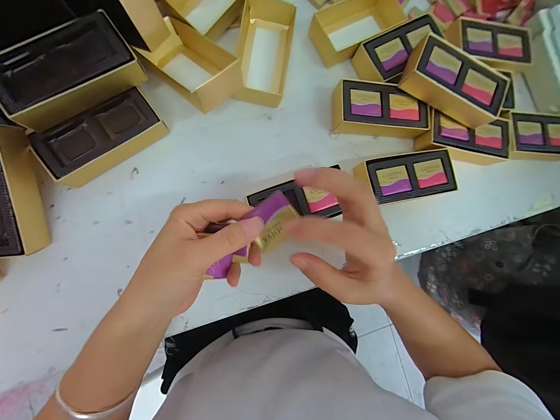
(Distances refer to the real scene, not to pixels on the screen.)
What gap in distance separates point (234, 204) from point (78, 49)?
0.676 feet

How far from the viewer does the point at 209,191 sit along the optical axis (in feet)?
0.92

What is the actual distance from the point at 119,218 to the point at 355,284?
0.25 meters

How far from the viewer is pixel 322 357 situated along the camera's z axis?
0.937ft

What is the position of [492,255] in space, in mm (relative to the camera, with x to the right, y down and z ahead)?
(455, 97, 511)

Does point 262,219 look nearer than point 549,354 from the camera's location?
Yes

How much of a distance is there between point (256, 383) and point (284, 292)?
0.307ft

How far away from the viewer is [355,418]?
0.20 m

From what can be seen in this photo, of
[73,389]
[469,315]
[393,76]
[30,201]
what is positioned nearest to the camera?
[73,389]

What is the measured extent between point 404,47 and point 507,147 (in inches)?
7.44

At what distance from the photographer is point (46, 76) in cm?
21.2

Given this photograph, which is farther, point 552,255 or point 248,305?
point 552,255

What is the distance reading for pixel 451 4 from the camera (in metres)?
0.35

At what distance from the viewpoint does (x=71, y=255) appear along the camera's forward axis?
251 millimetres

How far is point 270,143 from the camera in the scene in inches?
11.70

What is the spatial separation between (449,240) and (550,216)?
1.297 ft

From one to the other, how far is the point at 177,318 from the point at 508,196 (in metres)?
0.46

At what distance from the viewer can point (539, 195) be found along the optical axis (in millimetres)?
342

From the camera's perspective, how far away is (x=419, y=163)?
29.1cm

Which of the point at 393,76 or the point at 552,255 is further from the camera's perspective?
the point at 552,255

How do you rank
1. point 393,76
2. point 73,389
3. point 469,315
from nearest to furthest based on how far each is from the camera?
point 73,389
point 393,76
point 469,315

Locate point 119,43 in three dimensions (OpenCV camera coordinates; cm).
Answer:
(-14.5, -15.0, 21.5)

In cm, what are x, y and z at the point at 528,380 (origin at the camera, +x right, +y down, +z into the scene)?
(43.1, 29.5, 41.4)
